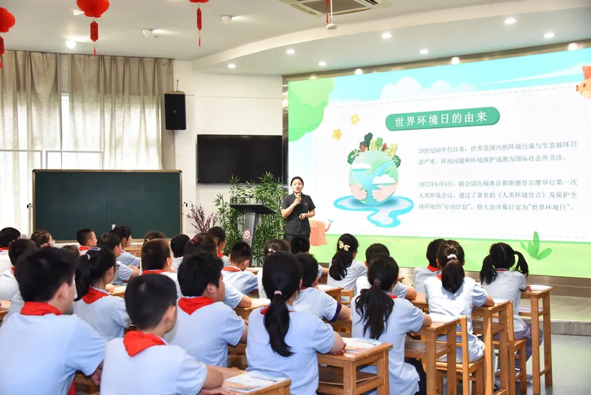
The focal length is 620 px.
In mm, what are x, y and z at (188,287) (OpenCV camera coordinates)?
(-438, 367, 2525)

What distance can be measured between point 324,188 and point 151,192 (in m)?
2.39

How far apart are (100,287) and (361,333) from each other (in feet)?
4.13

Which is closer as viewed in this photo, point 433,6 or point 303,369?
point 303,369

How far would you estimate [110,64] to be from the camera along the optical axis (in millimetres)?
8664

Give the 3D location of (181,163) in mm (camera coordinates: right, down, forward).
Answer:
(-1644, -491, 8938)

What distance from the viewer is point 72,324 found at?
6.61 ft

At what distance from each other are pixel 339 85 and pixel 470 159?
2.16 metres

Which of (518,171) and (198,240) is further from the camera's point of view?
(518,171)

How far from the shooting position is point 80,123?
8.58 metres

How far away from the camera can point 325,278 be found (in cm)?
519

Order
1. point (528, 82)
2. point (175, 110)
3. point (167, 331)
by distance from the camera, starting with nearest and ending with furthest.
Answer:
point (167, 331), point (528, 82), point (175, 110)

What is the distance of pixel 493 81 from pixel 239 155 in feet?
12.0

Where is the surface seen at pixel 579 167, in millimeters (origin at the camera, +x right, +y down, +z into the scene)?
(3168, -336, 6891)

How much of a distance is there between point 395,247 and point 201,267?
598cm

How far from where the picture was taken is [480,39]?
7098mm

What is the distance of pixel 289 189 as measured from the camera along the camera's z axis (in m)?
9.02

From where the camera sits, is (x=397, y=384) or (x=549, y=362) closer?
(x=397, y=384)

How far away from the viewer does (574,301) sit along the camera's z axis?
272 inches

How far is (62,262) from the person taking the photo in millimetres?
2105

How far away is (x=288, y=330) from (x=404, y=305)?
75 cm

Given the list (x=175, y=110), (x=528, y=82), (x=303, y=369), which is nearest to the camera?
(x=303, y=369)

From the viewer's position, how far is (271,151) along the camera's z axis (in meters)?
9.09
